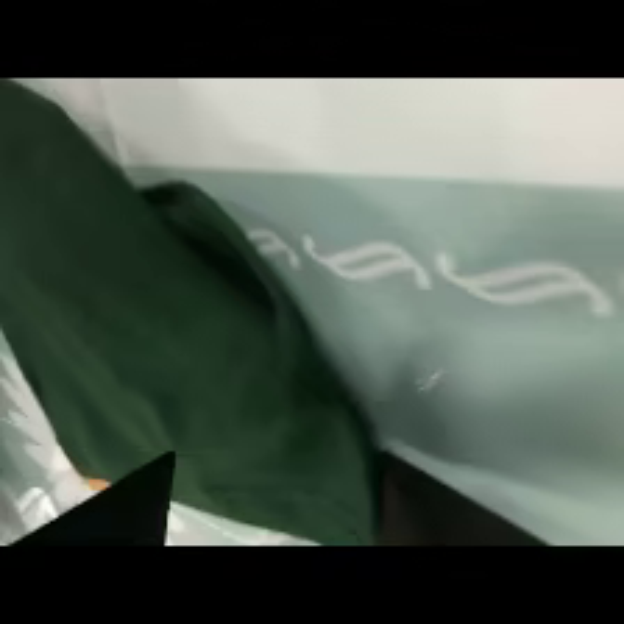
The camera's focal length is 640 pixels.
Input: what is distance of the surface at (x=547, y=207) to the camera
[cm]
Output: about 12.4 cm
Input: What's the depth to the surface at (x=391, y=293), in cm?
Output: about 15.7 cm
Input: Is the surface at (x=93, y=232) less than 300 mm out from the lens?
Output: yes
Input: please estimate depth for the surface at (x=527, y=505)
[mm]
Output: about 161 mm
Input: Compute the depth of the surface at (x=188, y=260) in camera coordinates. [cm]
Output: about 19.2 cm
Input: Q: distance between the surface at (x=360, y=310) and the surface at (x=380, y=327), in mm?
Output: about 7 mm
